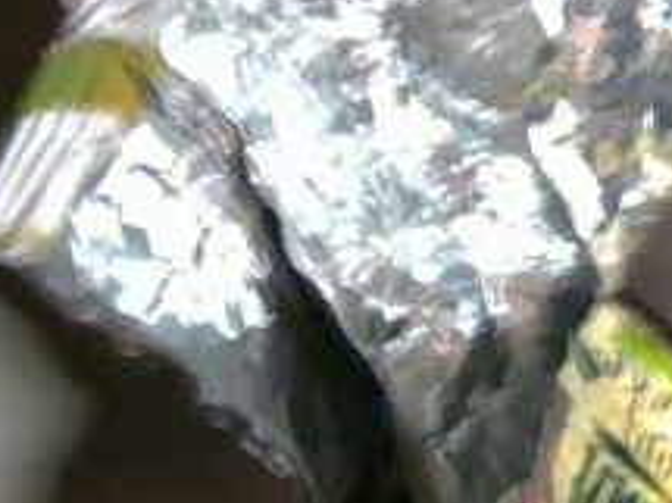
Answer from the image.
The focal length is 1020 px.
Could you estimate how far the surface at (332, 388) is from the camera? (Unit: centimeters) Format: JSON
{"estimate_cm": 9.9}

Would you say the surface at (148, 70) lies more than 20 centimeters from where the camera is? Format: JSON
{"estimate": false}

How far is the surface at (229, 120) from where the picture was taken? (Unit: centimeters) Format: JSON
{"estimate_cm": 9.9}

